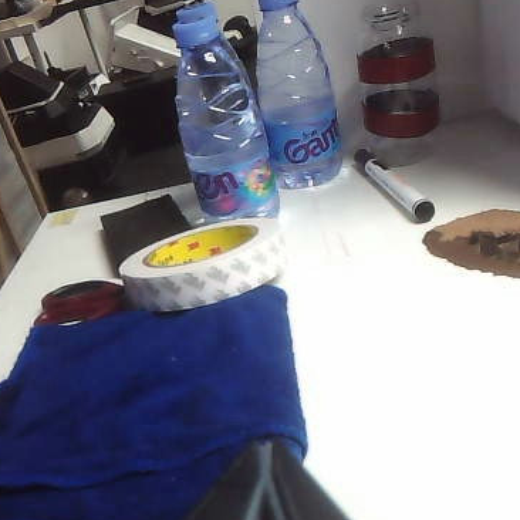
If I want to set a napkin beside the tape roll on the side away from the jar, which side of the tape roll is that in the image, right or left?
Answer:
left
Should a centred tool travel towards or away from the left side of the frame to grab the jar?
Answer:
away from
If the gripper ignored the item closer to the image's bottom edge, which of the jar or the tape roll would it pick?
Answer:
the jar
